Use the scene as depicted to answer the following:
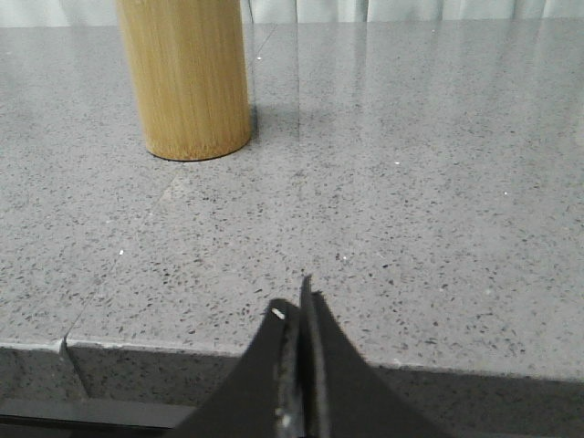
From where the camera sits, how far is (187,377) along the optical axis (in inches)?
7.26

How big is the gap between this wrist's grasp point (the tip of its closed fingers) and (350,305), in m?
0.08

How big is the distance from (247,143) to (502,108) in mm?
217

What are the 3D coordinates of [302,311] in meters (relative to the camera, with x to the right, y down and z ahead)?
(0.003, 0.024, 0.104)

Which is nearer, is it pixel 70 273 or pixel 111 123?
pixel 70 273

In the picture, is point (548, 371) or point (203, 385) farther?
point (203, 385)

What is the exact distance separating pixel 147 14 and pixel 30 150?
0.509 ft

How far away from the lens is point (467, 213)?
9.90 inches

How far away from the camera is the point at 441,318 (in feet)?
0.61

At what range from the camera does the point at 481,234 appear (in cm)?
23.4

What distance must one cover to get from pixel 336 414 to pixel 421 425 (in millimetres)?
12

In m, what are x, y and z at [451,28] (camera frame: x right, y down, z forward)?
(0.227, -0.252, 0.634)

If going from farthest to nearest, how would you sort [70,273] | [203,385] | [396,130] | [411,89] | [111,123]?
[411,89] > [111,123] > [396,130] > [70,273] > [203,385]

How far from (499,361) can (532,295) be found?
44mm

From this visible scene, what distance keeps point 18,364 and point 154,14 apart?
7.80 inches

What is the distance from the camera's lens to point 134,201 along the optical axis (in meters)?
0.28

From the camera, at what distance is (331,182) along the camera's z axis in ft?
0.94

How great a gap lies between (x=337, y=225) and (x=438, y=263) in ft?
0.19

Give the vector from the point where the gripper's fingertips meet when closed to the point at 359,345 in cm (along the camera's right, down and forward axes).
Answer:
(2.5, 2.2, 6.1)

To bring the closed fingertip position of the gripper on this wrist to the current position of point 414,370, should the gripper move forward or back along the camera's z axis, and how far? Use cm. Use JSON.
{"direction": "forward", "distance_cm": 5.2}

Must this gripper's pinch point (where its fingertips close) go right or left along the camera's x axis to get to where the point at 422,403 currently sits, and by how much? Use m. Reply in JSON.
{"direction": "right", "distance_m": 0.048}

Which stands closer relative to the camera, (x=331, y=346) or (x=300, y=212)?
(x=331, y=346)

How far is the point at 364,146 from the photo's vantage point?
32.9 cm

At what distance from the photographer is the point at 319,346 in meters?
0.09

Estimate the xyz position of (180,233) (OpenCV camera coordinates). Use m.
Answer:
(-0.060, 0.014, 0.246)

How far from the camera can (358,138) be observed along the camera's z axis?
34.2 centimetres

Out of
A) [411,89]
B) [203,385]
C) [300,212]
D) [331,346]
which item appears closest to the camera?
[331,346]
